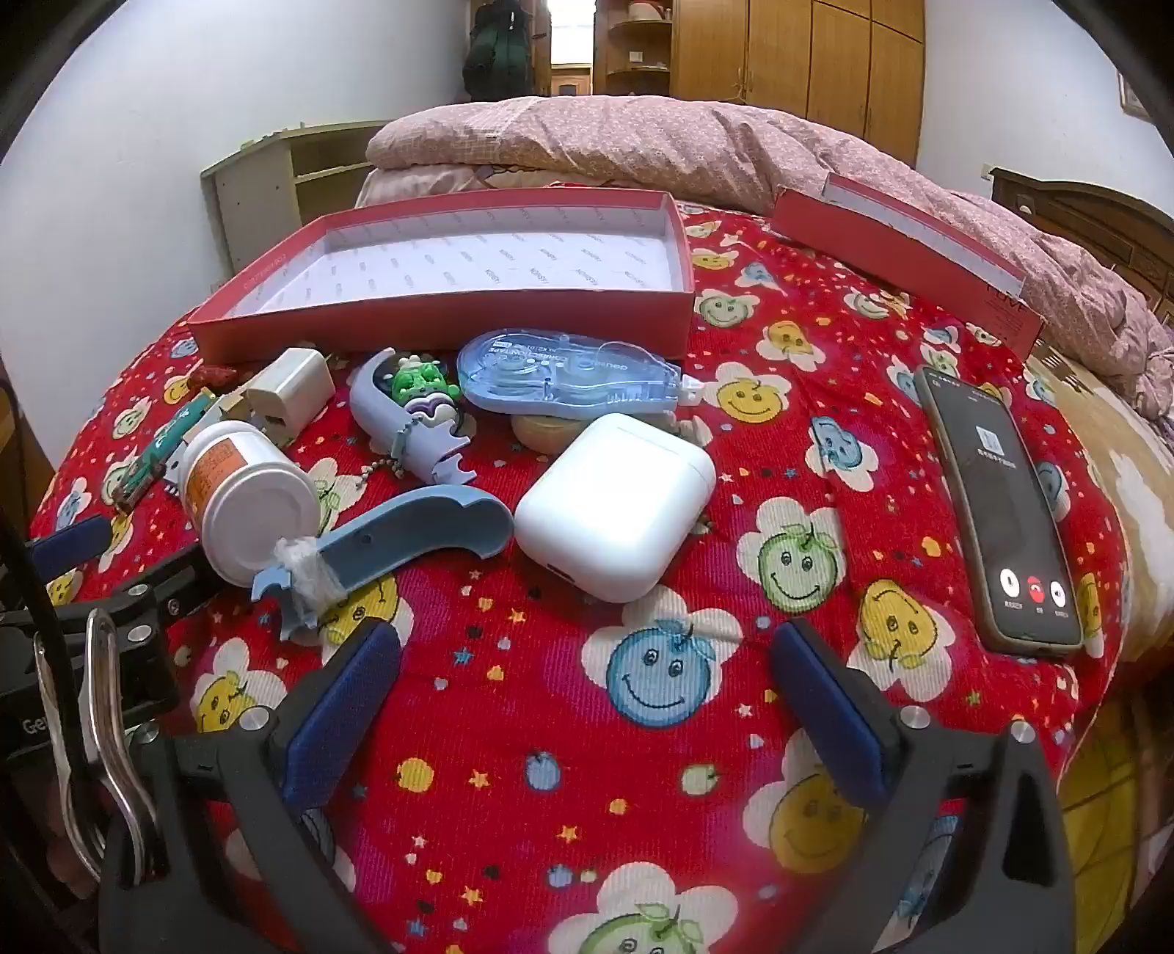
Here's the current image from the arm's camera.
Question: the earbud case located at (616, 499) how wide
1) 12 millimeters
2) 41 millimeters
3) 22 millimeters
4) 75 millimeters
Answer: 2

Question: Could you tell me how long the correction tape located at (569, 374) is in the real world?
1) 140 millimeters
2) 77 millimeters
Answer: 2

Question: Which sits in front relative to the camera, the red box located at (440, 312) or the earbud case located at (616, 499)?
1) the red box
2) the earbud case
Answer: 2

Question: What's the camera's distance to the correction tape located at (569, 374)?
1) 70 millimeters
2) 146 millimeters
3) 34 millimeters
4) 303 millimeters
Answer: 2

